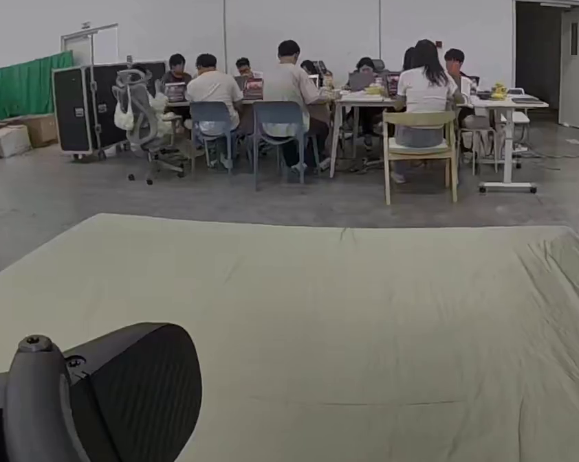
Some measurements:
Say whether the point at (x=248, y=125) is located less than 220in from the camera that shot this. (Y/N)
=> Y
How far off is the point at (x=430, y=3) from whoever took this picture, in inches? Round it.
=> 188in
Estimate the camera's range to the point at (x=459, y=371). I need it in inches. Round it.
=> 27in
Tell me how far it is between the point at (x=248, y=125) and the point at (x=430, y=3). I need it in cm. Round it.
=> 346cm
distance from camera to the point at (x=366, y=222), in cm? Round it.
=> 268cm
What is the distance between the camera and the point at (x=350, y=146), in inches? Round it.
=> 182in
